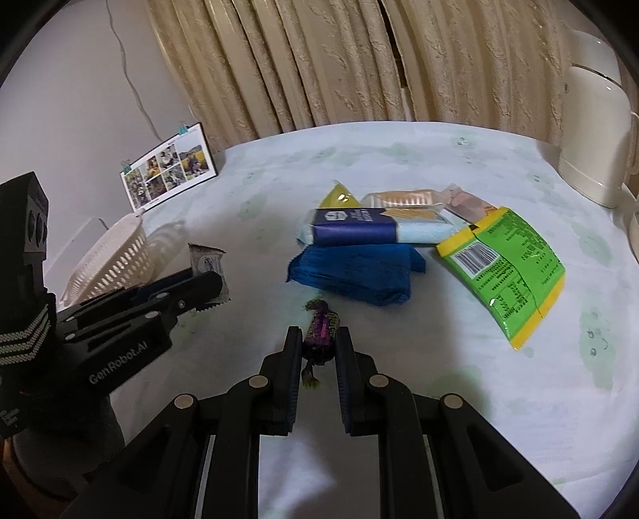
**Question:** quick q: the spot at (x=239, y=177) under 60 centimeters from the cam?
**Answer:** Yes

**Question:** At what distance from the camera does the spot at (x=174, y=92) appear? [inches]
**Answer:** Looks like 34.0 inches.

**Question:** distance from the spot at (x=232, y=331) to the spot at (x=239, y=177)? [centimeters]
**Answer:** Best guess: 35.7 centimeters.

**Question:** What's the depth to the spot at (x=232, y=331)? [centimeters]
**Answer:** Roughly 18.2 centimeters.

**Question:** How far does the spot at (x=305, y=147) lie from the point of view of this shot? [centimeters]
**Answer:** Estimated at 43.9 centimeters.

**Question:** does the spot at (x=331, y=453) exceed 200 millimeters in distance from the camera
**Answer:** No

